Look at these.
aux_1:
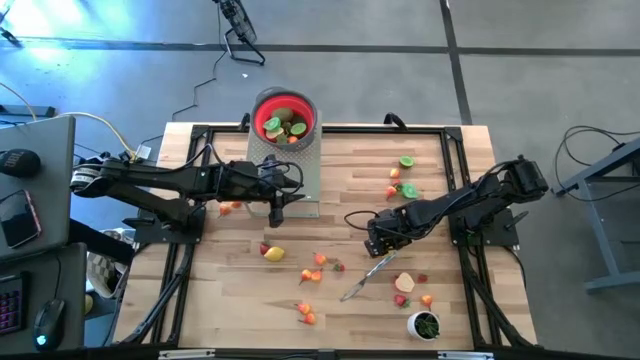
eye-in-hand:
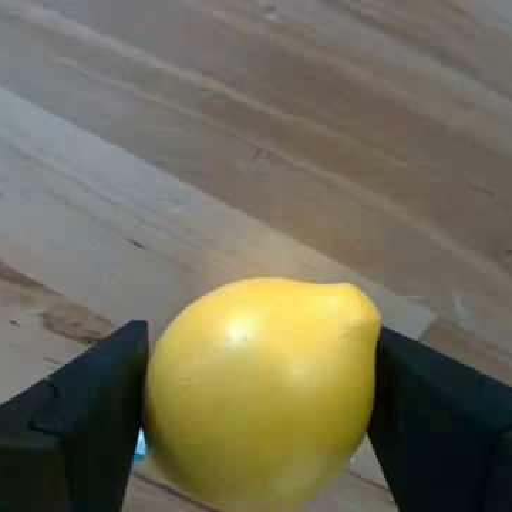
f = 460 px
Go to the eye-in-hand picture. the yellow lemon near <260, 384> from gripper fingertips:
3.3 centimetres.
